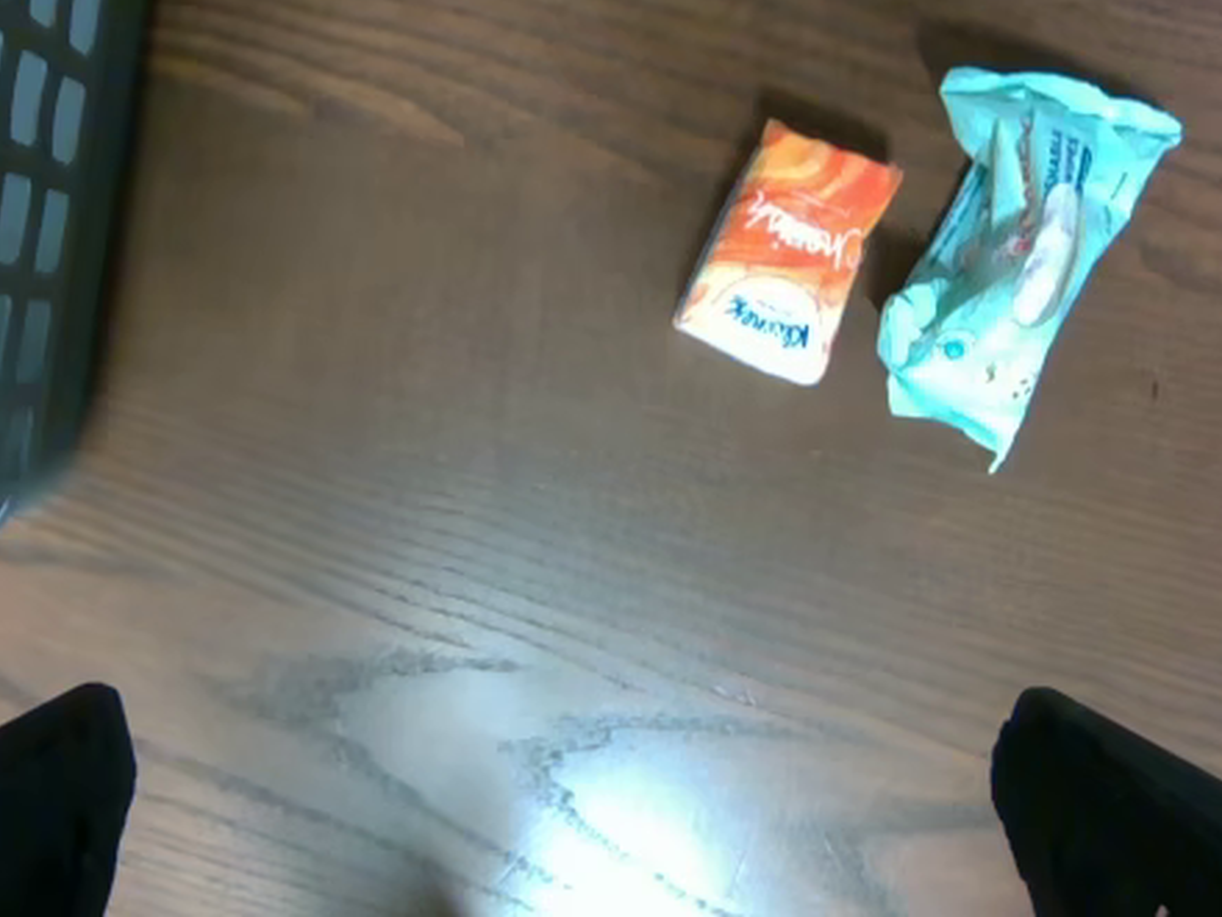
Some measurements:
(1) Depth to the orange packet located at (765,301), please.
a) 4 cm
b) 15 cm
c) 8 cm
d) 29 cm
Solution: d
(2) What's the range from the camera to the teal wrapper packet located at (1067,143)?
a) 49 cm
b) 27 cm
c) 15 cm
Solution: b
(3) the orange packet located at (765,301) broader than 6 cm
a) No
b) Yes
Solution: a
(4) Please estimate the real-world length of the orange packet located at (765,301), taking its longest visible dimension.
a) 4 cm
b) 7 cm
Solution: b
